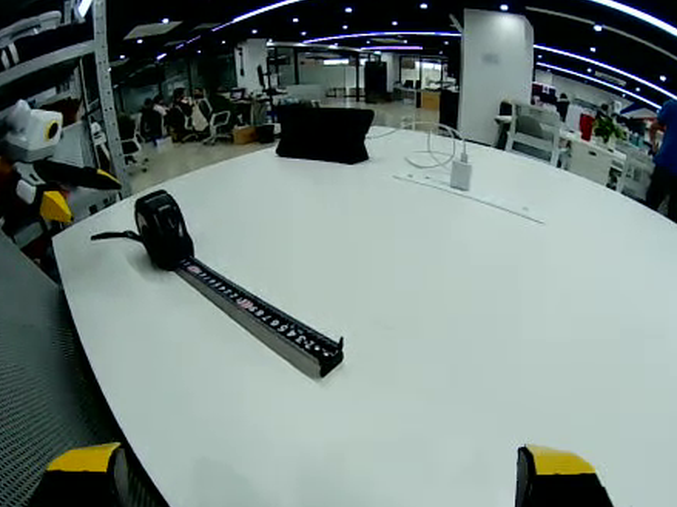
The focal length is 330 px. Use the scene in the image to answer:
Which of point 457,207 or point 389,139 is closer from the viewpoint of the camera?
point 457,207

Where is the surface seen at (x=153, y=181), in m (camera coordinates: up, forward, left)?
(0.963, 3.512, 2.231)

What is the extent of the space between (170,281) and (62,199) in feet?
0.54

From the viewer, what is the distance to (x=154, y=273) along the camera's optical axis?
1.138 feet

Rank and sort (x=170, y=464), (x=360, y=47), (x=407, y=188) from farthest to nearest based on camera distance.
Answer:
(x=360, y=47), (x=407, y=188), (x=170, y=464)

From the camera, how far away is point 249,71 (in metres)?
5.71

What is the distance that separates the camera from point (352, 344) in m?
0.25

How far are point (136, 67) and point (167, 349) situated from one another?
23.026ft

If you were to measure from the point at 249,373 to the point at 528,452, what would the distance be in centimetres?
19.5

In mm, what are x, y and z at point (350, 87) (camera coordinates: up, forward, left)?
(3370, 6012, -302)

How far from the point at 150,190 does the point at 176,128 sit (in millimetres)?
5472

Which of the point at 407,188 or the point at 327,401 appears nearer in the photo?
the point at 327,401

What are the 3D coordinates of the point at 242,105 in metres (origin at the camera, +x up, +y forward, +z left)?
(2.602, 5.090, 1.571)

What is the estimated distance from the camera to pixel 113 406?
186mm

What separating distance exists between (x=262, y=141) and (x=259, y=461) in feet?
17.13

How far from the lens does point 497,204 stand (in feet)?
1.73

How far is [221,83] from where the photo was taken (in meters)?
5.67

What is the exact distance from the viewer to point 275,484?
0.494ft

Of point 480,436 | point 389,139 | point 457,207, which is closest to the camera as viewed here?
point 480,436

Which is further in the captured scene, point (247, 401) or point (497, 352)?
point (497, 352)

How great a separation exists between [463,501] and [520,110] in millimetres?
3340

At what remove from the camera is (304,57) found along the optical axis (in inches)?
231.53

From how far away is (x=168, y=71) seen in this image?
5.21 m
